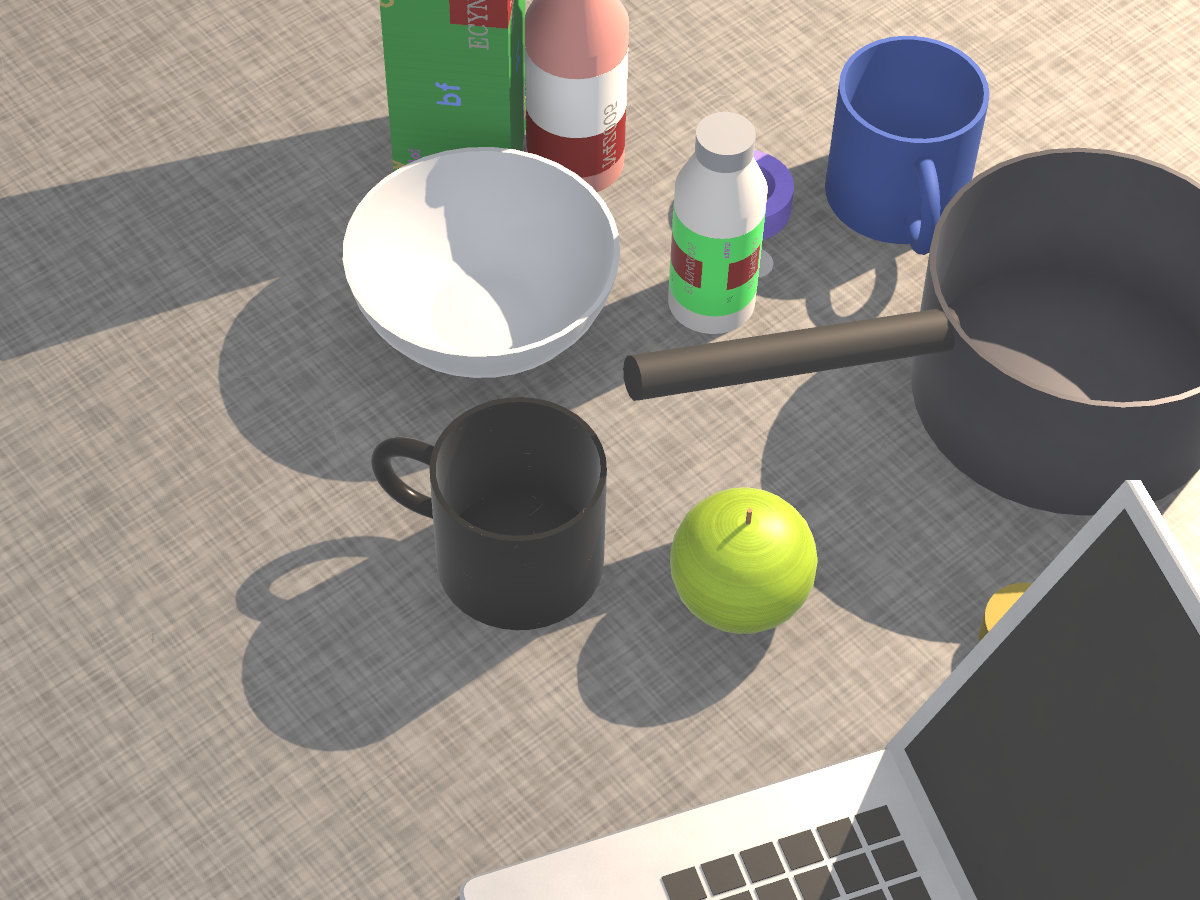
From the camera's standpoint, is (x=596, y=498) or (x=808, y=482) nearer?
(x=596, y=498)

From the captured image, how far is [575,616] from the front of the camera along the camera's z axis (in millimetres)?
1130

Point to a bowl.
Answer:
(481, 260)

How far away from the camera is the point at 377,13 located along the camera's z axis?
54.32 inches

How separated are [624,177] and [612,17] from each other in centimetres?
12.0

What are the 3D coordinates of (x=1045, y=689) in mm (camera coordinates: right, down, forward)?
(193, 104, 989)

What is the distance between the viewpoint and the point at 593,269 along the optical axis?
122.6 cm

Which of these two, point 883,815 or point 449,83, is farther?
point 449,83

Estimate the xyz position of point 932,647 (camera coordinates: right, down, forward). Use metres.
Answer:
(0.163, 0.097, 1.123)

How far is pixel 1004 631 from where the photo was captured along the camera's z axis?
1.012 m

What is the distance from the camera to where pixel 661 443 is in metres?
1.193

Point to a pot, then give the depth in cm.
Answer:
(1046, 307), 124.7 cm

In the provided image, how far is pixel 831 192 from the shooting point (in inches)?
50.60

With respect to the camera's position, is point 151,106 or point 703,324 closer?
point 703,324

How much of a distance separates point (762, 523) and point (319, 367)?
0.275 metres

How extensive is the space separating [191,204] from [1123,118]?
0.541 metres

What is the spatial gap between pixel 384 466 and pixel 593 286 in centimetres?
17.0

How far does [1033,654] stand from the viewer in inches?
39.18

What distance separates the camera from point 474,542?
107.1 cm
